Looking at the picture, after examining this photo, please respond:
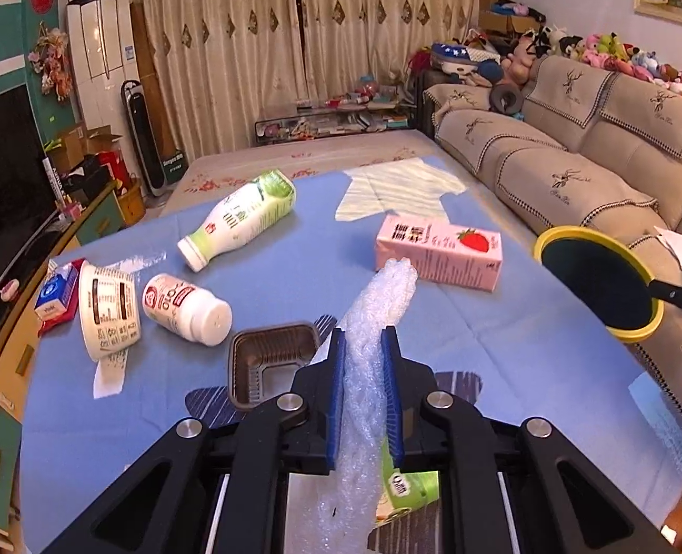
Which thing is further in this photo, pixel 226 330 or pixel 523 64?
pixel 523 64

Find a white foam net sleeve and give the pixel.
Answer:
[371, 356]

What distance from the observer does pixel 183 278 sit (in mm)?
333

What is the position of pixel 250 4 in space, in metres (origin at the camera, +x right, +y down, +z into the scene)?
(-0.762, -2.132, 1.813)

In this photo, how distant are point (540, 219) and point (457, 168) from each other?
0.738 metres

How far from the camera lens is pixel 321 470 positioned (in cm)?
6.2

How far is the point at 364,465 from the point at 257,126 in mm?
2651

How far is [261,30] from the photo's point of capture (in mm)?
2002

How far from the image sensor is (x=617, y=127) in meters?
1.044

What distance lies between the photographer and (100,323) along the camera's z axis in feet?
0.704

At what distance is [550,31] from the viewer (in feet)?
4.595

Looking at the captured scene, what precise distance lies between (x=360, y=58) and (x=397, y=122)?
746 millimetres

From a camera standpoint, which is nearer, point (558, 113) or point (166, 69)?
point (558, 113)

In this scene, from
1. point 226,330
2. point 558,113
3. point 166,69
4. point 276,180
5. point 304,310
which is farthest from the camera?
point 166,69

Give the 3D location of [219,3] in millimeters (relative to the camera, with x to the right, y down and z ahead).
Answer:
(-1002, -2126, 1728)

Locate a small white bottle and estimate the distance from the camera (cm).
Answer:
(187, 306), 24.2 cm

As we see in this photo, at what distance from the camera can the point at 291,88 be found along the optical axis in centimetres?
241.3

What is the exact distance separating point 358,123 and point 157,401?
244.1cm

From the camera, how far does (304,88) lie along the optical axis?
244.1 centimetres

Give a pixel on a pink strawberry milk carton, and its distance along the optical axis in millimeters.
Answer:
[437,254], 286 millimeters
